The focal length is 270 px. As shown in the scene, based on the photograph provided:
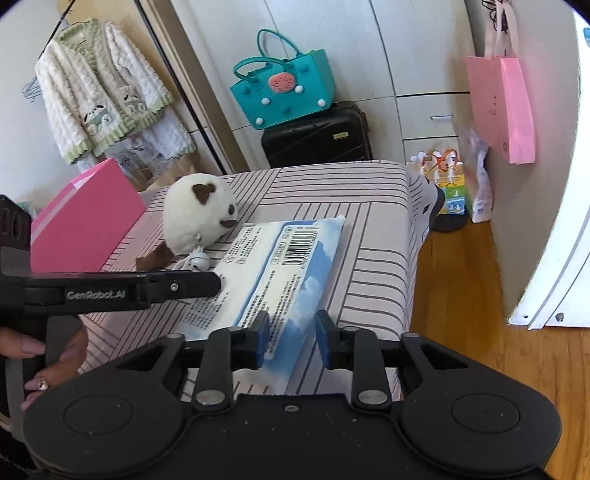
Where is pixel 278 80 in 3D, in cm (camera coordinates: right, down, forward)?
(-3.7, -54.8, 73.3)

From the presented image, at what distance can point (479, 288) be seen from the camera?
2.594 feet

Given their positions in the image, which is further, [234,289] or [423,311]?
[423,311]

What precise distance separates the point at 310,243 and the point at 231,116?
107.1 cm

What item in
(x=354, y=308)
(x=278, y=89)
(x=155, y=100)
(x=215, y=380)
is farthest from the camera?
(x=155, y=100)

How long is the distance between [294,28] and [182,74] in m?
0.60

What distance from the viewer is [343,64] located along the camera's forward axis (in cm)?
80.5

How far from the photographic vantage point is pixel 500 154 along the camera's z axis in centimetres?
51.8

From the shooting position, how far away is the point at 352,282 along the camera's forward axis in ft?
0.63

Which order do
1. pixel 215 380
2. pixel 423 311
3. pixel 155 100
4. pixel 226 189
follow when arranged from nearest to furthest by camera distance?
pixel 215 380 → pixel 226 189 → pixel 423 311 → pixel 155 100

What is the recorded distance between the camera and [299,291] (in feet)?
0.59

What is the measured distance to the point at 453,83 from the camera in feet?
2.40

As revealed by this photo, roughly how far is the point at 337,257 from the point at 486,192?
98.9 cm

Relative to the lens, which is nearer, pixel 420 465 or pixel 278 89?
pixel 420 465

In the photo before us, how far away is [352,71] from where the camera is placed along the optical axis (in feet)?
2.69

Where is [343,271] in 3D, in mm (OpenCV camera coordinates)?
(39, 11, 203)

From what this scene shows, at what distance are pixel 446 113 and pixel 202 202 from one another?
3.405 feet

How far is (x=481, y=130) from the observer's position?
2.072 ft

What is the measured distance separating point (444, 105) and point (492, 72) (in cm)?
39.6

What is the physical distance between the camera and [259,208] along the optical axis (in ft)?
0.97

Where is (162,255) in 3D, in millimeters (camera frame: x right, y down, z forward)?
(-137, -1, 272)

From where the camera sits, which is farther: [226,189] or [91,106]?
[91,106]

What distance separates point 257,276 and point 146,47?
1.40 metres
